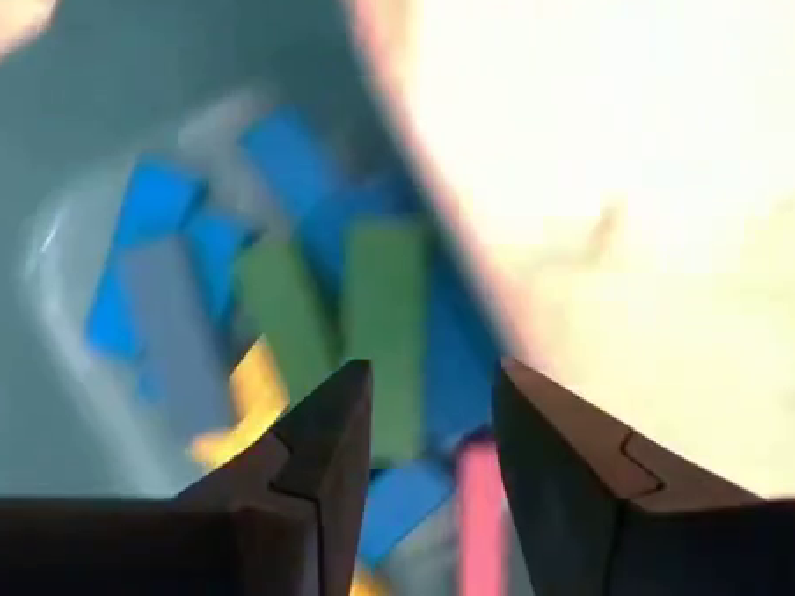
1. Taking the top-left corner as the origin, which would have the minimum y pixel coordinate, the green bar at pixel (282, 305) or the small blue block at pixel (412, 489)?
the green bar
2. If the small blue block at pixel (412, 489) slid steadily leftward across the picture while the green bar stayed put, would their side-to-side gap shrink at first?
yes
3. If a wipe transition reveals the image starting from the left edge, is the gripper revealed before or after the green bar?
after
4. If y increases upward from the bottom of the image, is the y of the small blue block at pixel (412, 489) minus the y of the green bar negative or positive?
negative
